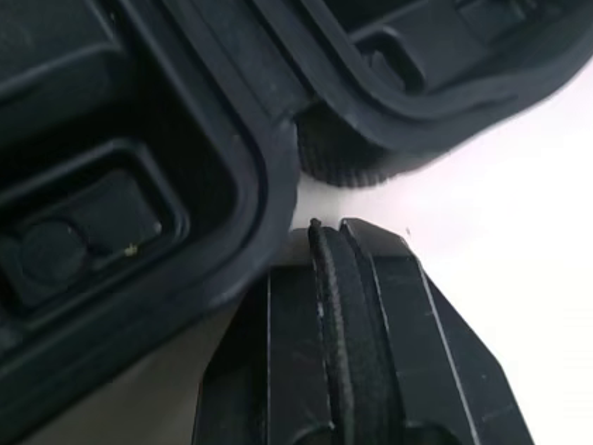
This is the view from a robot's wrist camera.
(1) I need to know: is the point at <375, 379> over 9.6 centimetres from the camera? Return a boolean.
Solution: false
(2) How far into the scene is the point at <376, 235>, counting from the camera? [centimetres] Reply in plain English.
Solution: Looking through the camera, the point at <376, 235> is about 8.0 centimetres away.
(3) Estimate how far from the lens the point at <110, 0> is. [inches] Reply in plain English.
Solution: The estimated depth of the point at <110, 0> from the camera is 3.0 inches.
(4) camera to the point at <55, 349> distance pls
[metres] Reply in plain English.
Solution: Seen from the camera, the point at <55, 349> lies at a depth of 0.064 metres.
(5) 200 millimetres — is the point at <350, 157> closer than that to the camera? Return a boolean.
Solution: true
